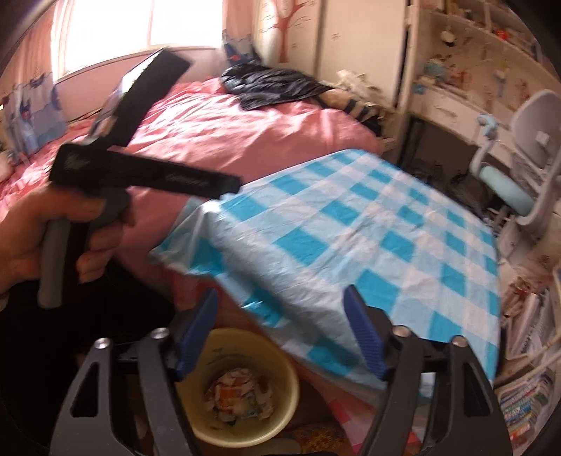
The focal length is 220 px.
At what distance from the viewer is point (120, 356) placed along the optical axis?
0.192ft

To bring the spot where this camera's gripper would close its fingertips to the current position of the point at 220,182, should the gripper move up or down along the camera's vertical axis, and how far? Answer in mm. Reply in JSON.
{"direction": "up", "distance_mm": 72}

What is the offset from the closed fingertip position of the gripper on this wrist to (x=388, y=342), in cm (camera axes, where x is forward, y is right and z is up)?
(-6.0, 4.1, -0.5)

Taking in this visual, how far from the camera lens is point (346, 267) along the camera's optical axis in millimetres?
254

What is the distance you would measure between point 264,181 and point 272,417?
52.8cm

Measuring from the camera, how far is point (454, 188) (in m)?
1.10

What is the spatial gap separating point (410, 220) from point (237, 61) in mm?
1407

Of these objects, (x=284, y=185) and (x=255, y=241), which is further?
(x=284, y=185)

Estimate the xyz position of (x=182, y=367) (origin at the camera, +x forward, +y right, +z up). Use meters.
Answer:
(0.061, -0.035, -0.047)

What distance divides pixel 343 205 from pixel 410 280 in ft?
0.56

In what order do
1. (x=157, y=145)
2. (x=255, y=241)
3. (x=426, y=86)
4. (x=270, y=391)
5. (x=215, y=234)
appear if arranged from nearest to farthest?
(x=255, y=241)
(x=215, y=234)
(x=157, y=145)
(x=270, y=391)
(x=426, y=86)

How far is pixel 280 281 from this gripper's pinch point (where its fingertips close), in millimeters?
107

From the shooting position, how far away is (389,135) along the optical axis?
38.77 inches

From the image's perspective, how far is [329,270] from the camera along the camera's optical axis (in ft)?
0.81

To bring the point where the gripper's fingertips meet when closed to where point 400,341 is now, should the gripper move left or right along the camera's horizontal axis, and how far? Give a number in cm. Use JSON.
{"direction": "right", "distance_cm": 4.4}

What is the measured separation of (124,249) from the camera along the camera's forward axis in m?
0.28

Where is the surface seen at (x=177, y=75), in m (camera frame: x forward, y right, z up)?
(0.105, -0.070, 0.110)

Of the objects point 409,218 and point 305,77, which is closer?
point 409,218

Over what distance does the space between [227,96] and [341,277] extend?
2.665 feet

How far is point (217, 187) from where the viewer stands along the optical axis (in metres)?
0.14

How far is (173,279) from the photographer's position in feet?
1.07

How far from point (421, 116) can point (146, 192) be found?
4.204 feet

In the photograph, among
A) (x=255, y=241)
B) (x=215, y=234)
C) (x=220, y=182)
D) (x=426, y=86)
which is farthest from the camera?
(x=426, y=86)

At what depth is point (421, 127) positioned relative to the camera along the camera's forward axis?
1.25 metres

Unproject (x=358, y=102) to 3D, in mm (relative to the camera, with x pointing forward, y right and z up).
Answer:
(709, 315, 539)

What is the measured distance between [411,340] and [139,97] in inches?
7.49

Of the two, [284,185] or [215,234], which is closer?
[215,234]
